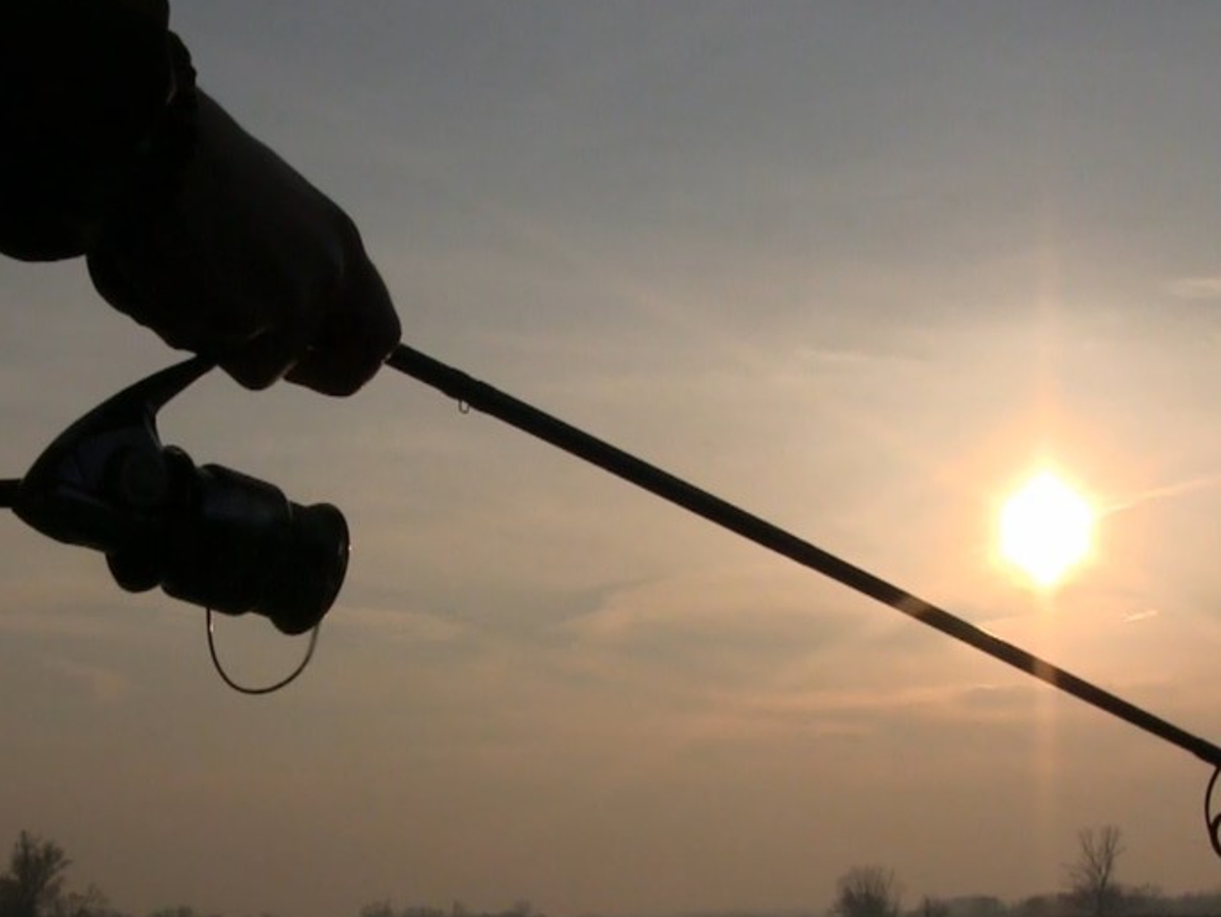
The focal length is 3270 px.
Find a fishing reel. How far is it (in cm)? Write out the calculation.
Location: (179, 513)
Edges: (40, 455), (341, 584)
Apparent size = sqrt((341 - 40)**2 + (584 - 455)**2) = 327 px
True size ~ 11.5 cm
Depth = focal length * true size / apparent size = 3270 * 11.5 / 327 = 115.0 cm
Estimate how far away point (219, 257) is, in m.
1.049
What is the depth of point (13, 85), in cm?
97.0
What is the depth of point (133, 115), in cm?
100.3
